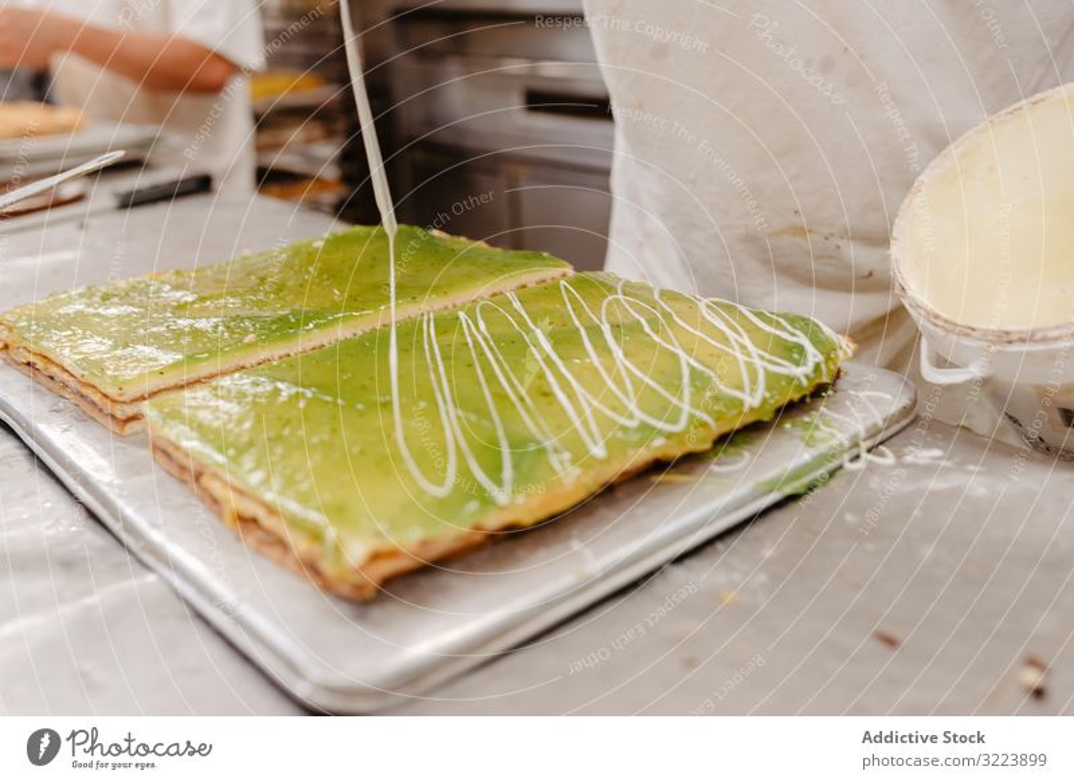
The bowl handle lies at roughly 0.985 meters from the camera.
The distance separating the rectangular layered pastry at <478, 419> and the bowl handle at <948, 370> is roughly 0.330 meters.
Relative to the camera, the rectangular layered pastry at <478, 419> sits at a depth of 0.947 meters.
